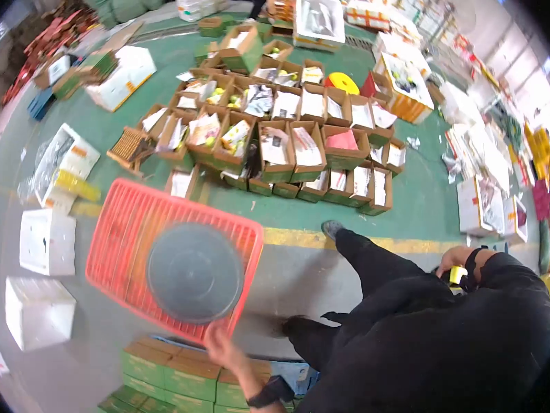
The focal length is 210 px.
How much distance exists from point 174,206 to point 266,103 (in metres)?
0.751

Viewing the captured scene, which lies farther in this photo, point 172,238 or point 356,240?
point 356,240

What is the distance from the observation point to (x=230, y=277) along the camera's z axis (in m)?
0.532

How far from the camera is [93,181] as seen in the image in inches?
46.05

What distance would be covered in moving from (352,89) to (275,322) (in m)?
1.714

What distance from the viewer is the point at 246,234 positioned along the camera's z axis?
586 mm

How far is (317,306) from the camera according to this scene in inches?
42.94

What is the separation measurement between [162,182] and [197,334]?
3.574ft

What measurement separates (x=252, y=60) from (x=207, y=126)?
0.467 meters

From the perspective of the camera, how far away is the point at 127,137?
1094mm

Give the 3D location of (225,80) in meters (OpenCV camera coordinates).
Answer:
(-0.259, -0.687, 0.983)

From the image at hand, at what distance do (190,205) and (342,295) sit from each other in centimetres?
96.1

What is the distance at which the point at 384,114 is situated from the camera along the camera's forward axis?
1047mm

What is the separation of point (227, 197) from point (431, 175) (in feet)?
5.495

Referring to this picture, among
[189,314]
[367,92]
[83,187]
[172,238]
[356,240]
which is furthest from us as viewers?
[367,92]

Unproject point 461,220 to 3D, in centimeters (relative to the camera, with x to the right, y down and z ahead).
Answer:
(172.4, 12.1, 136.6)

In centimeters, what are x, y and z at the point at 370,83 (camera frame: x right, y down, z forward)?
(79.7, -100.4, 139.9)

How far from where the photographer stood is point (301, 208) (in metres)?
1.263

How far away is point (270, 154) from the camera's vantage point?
3.151 ft

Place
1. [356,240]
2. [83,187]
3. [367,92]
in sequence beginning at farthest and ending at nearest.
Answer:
[367,92], [83,187], [356,240]

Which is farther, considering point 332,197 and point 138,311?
point 332,197

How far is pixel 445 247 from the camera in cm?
133.1

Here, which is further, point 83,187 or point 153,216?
point 83,187
